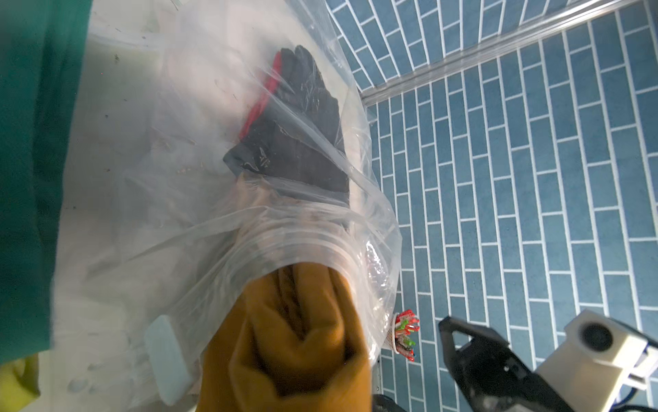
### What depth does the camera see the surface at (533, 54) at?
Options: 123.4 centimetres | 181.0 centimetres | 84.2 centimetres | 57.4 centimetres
57.4 centimetres

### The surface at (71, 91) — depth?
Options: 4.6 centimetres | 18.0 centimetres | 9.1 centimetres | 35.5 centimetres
18.0 centimetres

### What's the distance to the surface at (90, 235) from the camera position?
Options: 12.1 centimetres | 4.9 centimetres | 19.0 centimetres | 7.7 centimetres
19.0 centimetres

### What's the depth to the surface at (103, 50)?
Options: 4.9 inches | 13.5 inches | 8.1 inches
8.1 inches

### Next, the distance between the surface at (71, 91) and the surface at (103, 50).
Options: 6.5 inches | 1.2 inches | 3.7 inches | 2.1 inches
2.1 inches

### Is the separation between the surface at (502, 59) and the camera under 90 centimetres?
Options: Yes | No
Yes

